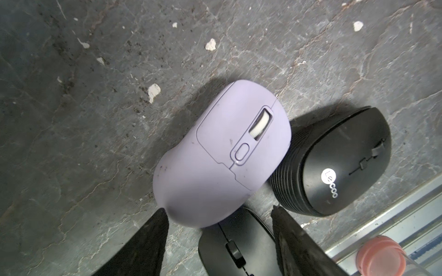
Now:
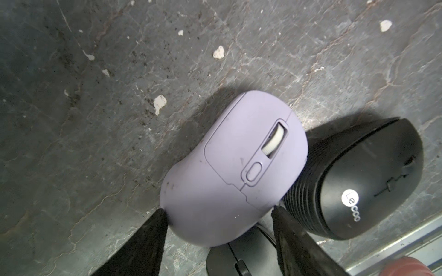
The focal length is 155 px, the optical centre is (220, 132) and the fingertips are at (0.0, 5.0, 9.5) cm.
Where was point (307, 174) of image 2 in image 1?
[291, 157]
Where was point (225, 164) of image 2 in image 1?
[215, 145]
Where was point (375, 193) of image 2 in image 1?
[350, 172]
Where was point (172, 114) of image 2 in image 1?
[166, 102]
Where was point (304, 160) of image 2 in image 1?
[288, 144]
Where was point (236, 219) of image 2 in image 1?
[226, 197]
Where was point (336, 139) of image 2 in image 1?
[317, 126]
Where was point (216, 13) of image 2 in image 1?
[208, 8]
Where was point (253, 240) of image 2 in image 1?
[242, 220]
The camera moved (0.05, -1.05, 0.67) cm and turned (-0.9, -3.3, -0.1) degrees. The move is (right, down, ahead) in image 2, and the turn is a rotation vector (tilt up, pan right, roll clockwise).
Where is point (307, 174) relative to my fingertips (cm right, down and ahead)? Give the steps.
Same point in image 1: (291, 157)
Lens distortion: small, but non-square pixels can throw off triangulation
Depth by eye ≈ 9.7 cm
Right of the camera = (x - centre x) * depth / focal length = (307 - 220) * 9.7 / 155 = 5.4 cm
Down from the camera = (y - centre y) * depth / focal length = (174 - 132) * 9.7 / 155 = 2.6 cm
From the fingertips = (right, down, depth) - fingertips = (5.4, 2.6, 9.7) - (0.0, 5.0, 9.5) = (5.4, -2.4, 0.2) cm
Between the fingers? no
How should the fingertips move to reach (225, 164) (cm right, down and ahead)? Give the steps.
Same point in image 1: (215, 145)
Lens distortion: small
With the camera's turn undone = (215, 145) rotated by (0.9, 3.3, 0.1) degrees = (224, 143)
Disparity in y = 143 - 164 = -21 px
Pixels from centre = 143 - 132 = 11 px
Depth = (focal length * move down - pixels from centre * move ahead) / disparity = (155 * (-1.05) - 11 * 0.67) / (-21) = (-162.75 - 7.37) / (-21) = -170.12 / (-21) = 8.1 cm
Right of the camera = (x - centre x) * depth / focal length = (225 - 220) * 8.1 / 155 = 0.3 cm
Down from the camera = (y - centre y) * depth / focal length = (164 - 132) * 8.1 / 155 = 1.7 cm
From the fingertips = (right, down, depth) - fingertips = (0.3, 1.7, 8.1) - (0.0, 5.0, 9.5) = (0.3, -3.3, -1.4) cm
Between the fingers? no
